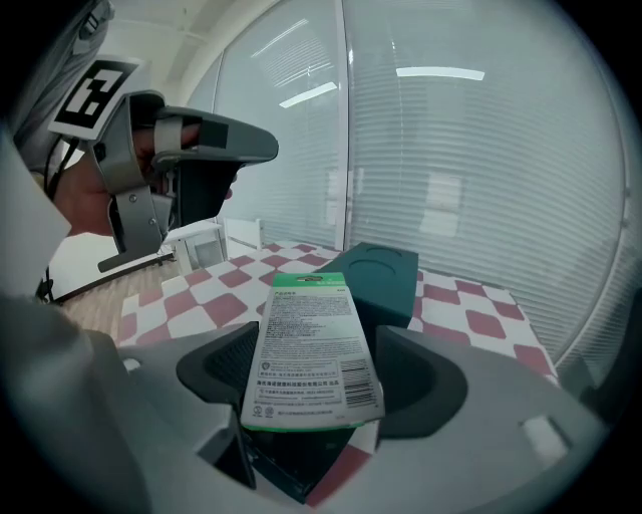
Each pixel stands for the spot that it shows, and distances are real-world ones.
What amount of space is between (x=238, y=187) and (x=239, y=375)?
0.954m

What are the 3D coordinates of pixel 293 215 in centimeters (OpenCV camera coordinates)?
(-12.0, -16.4, 61.6)

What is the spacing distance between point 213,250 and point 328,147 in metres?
1.294

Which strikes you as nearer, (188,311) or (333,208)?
(188,311)

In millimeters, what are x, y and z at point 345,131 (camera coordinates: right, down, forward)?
(72, -379, 388)

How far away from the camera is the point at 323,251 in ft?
1.660

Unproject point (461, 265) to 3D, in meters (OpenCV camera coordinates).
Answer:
(0.390, 0.031, 0.335)

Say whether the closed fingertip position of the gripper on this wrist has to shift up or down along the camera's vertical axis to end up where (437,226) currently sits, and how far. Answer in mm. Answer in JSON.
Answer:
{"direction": "up", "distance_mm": 129}

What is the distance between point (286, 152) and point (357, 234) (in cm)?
43.3

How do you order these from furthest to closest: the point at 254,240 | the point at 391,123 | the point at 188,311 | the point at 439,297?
the point at 254,240 > the point at 391,123 > the point at 439,297 > the point at 188,311

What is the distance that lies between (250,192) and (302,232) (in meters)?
0.398

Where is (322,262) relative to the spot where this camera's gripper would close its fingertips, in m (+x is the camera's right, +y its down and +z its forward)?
(0.008, -0.030, 0.317)

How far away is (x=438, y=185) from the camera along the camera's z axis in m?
0.316

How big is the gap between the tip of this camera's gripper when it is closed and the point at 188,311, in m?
0.261

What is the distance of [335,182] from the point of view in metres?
0.472

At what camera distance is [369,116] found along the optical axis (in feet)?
1.122

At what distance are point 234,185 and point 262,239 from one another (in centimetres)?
49.1

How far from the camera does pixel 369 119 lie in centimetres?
34.6

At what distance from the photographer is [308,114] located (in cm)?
43.0

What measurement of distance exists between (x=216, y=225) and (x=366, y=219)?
1012 millimetres

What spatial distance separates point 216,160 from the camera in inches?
3.49

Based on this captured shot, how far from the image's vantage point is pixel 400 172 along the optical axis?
1.178 ft

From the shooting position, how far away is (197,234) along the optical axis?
2.618ft

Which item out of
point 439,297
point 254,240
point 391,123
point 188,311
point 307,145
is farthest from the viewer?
point 254,240

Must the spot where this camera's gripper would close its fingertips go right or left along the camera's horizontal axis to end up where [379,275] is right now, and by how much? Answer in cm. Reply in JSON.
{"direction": "right", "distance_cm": 9.2}

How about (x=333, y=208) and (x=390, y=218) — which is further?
(x=333, y=208)

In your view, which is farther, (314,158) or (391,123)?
(314,158)
